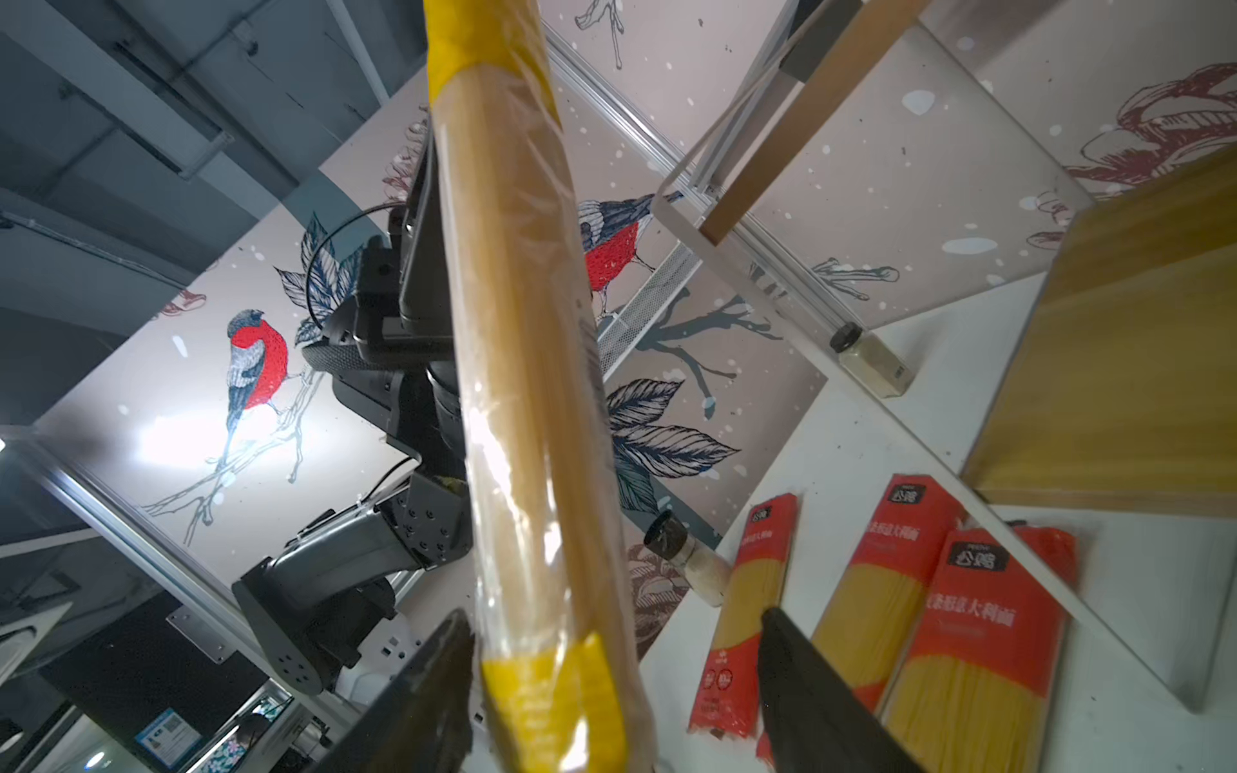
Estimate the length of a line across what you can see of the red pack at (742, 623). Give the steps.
Actual size ≈ 27.4 cm
Endpoints: (720, 734), (766, 502)
Apparent size = √((766 - 720)² + (734 - 502)²) = 237 px
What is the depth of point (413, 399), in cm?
25.9
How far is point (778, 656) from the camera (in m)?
0.082
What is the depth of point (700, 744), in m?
0.469
